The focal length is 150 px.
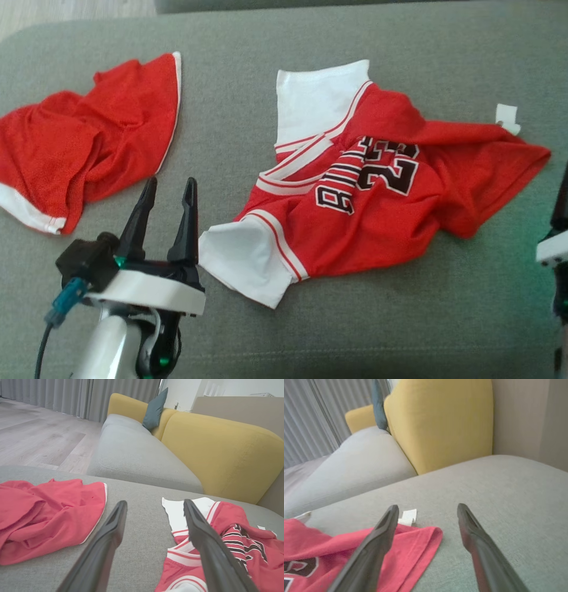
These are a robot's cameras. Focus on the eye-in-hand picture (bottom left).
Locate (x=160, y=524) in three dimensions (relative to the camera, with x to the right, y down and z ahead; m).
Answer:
(0.039, 0.080, 0.291)

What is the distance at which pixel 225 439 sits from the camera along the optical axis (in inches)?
27.66

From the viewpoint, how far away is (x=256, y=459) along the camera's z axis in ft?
1.97

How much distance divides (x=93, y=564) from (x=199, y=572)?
0.18 m

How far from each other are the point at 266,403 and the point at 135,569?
1.19 meters

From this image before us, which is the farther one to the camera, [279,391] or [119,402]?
[119,402]

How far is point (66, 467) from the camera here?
1175mm

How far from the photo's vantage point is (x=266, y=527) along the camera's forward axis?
15.98 inches

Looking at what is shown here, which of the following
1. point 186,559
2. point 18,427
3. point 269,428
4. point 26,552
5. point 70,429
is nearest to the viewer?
point 26,552

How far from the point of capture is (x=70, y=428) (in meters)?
2.26

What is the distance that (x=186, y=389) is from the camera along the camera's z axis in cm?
190.2

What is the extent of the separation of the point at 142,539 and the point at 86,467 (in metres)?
1.16

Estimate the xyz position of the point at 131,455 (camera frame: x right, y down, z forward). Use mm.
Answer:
(-47, -145, 713)

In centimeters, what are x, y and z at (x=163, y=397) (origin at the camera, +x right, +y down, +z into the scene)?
(24.7, -103.3, 170.7)

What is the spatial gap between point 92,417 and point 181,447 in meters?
2.86

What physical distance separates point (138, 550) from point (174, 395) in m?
2.67

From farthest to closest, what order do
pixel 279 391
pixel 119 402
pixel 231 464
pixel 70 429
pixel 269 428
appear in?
pixel 119 402 > pixel 70 429 > pixel 279 391 > pixel 269 428 > pixel 231 464

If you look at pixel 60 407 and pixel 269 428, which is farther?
pixel 60 407

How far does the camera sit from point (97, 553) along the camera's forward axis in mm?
66

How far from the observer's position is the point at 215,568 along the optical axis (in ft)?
0.18

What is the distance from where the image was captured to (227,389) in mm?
1533

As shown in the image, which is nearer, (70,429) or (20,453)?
(20,453)

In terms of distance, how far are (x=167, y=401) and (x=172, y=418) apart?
139.6 cm
